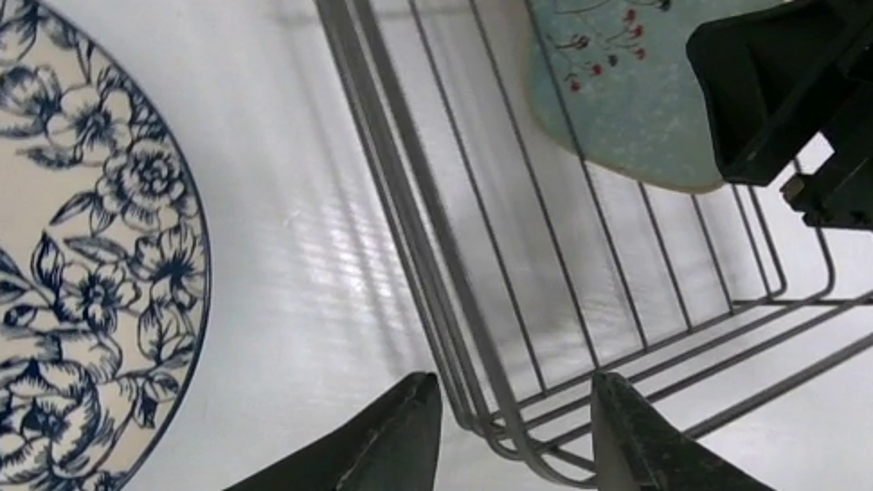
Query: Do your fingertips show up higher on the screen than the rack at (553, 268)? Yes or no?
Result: No.
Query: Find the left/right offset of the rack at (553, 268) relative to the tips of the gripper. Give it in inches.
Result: Right: 0.5in.
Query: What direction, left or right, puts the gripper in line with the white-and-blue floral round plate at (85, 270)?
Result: Left.
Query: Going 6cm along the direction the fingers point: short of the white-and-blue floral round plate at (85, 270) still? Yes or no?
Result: Yes.
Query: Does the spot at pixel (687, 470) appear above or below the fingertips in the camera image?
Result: Below.
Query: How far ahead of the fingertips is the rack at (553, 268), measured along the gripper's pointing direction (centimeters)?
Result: About 14.6cm.
